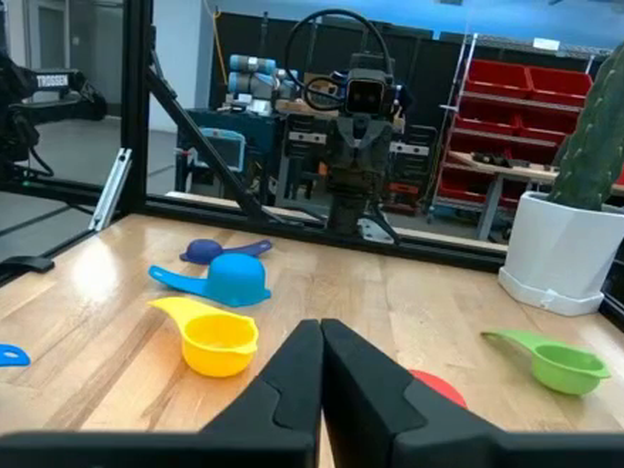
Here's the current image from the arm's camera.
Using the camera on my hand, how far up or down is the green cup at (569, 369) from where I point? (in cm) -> 18.1 down
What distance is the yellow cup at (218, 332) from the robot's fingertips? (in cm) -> 31.5
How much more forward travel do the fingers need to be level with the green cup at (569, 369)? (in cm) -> 25.2
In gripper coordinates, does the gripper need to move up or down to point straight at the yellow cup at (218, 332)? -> down
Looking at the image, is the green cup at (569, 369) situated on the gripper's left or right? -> right
